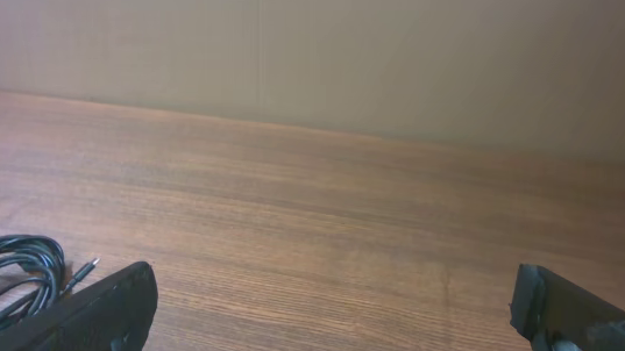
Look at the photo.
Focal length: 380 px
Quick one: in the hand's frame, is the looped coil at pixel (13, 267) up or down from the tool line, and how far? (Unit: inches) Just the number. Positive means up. -6
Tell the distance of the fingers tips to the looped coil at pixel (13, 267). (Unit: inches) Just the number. 15
